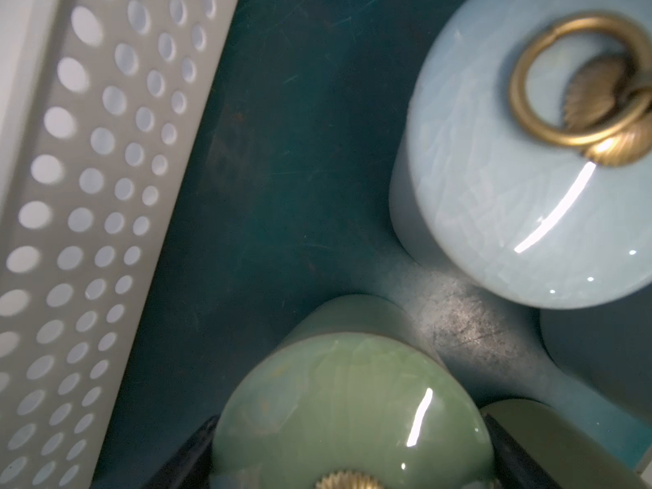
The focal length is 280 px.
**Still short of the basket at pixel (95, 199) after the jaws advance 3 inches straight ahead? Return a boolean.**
false

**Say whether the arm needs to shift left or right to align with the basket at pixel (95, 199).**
Left for the basket at pixel (95, 199).

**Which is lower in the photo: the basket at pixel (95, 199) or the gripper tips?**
In the photo, the gripper tips appear lower than the basket at pixel (95, 199).

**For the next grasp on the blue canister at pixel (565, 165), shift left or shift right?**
right

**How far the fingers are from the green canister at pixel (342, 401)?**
About 35 millimetres.

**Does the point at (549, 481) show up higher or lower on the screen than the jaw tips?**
The point at (549, 481) is lower in the camera image.

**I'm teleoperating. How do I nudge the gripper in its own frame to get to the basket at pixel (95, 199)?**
The gripper should go 93 millimetres to the left, 62 millimetres up and 35 millimetres forward.

